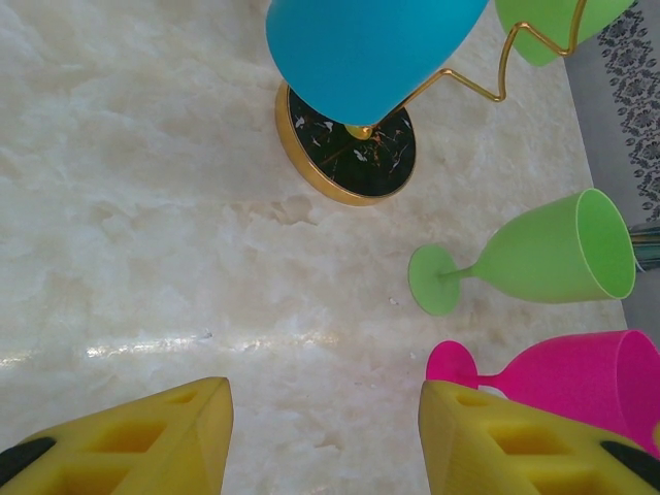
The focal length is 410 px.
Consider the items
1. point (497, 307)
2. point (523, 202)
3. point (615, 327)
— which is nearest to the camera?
point (497, 307)

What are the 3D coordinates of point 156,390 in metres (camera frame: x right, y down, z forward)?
(-0.109, 0.091, 0.264)

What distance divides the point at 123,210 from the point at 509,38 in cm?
29.5

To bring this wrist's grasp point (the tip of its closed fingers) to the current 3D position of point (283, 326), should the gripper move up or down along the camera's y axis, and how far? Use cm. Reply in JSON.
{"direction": "down", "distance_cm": 2.6}

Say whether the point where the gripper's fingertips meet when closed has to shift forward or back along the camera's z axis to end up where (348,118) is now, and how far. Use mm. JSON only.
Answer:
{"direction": "forward", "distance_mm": 111}

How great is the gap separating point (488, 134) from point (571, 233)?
31.4 centimetres

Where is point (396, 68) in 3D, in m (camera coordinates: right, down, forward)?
(0.031, -0.078, 0.173)

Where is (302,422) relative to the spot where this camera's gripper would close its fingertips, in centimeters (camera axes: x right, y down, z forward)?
(-1.7, 9.8, 21.9)

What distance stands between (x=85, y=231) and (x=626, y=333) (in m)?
0.37

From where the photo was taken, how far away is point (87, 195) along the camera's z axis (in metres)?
0.27

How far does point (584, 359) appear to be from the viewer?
0.28m

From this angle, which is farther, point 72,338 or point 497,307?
point 497,307

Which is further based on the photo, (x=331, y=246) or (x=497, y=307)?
(x=497, y=307)

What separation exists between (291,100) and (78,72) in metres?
0.16

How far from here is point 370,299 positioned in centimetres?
37.5

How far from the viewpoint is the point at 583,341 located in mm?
289

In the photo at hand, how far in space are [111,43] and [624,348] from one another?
43.2 cm

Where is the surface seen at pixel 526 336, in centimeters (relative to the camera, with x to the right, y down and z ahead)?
(24.6, 10.4, 48.9)

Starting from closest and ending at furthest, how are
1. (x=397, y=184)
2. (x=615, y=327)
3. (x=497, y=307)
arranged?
(x=397, y=184) < (x=497, y=307) < (x=615, y=327)

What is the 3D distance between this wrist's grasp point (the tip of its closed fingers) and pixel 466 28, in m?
0.16

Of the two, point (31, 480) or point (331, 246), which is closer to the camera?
point (31, 480)

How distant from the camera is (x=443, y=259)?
43.7 centimetres

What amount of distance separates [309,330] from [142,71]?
241mm

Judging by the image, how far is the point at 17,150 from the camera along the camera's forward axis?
253 millimetres

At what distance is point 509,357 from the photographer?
463 millimetres

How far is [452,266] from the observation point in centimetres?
44.2

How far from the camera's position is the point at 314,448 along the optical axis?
12.31 inches
